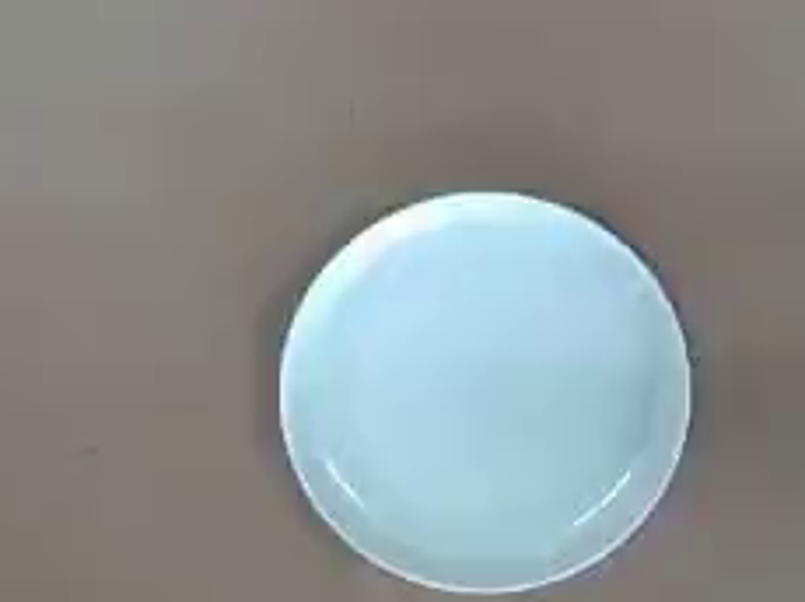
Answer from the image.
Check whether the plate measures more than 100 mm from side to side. Yep.
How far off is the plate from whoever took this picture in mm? 621 mm.
